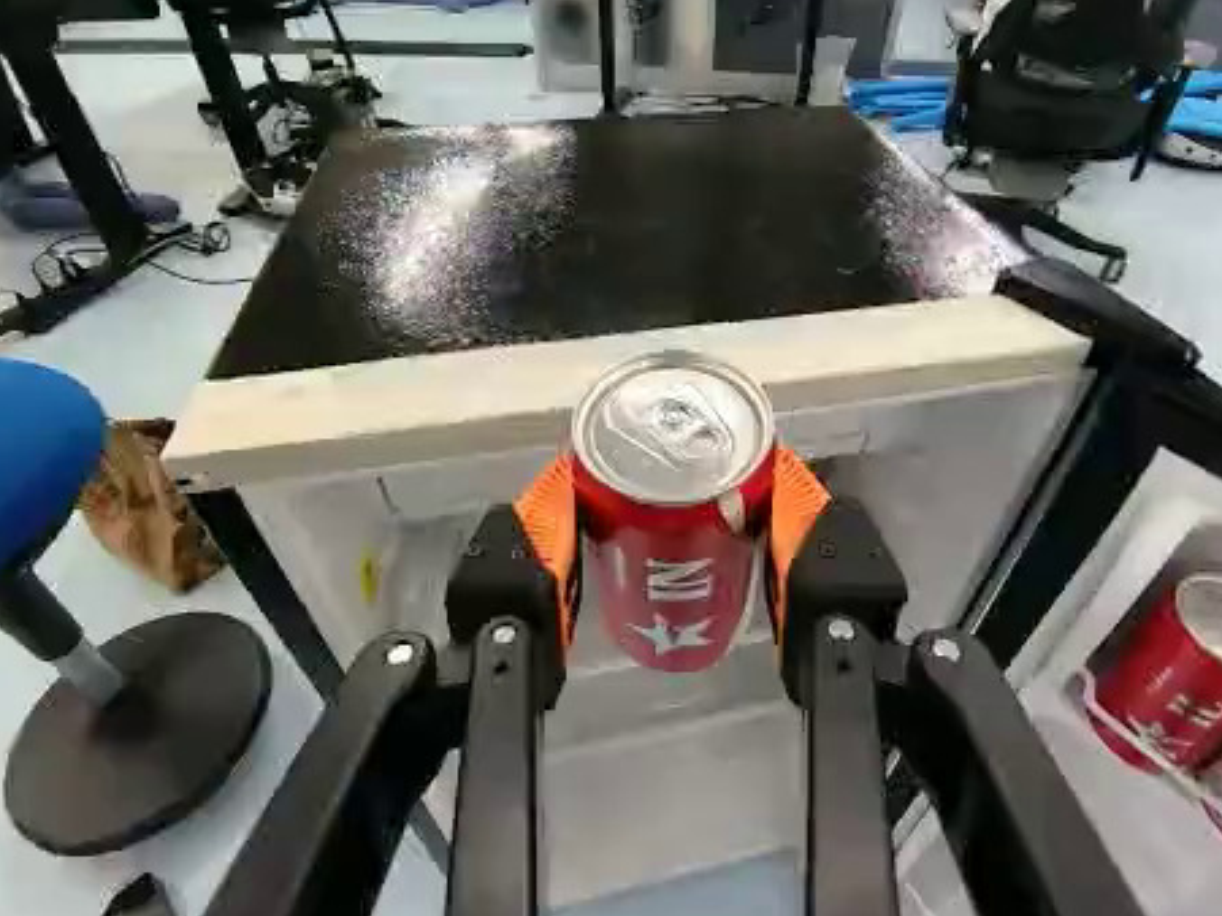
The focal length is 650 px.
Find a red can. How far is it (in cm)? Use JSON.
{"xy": [676, 556], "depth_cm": 16.4}
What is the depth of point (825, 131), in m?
0.561
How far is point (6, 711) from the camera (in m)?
0.921
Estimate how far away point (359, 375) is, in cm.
29.5
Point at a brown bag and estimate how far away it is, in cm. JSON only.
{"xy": [150, 508], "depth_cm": 104.2}
